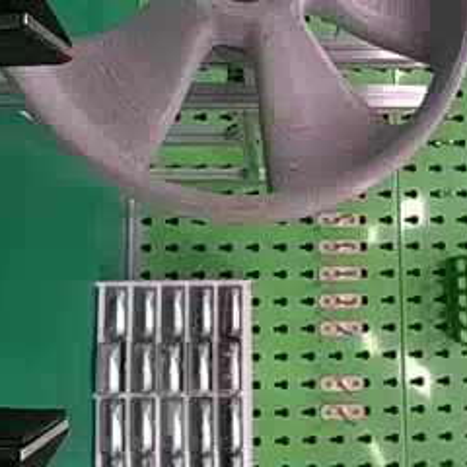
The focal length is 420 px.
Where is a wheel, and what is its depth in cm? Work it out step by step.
Pixel: (106, 98)
Edge pixels: (32, 111), (444, 111)
Apparent size = 444 - 32 = 412 px
Physical size ≈ 23.3 cm
Depth = focal length * physical size / apparent size = 420 * 23.3 / 412 = 23.8 cm
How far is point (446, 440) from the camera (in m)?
0.756
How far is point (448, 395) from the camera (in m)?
0.764
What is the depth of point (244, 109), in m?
0.378
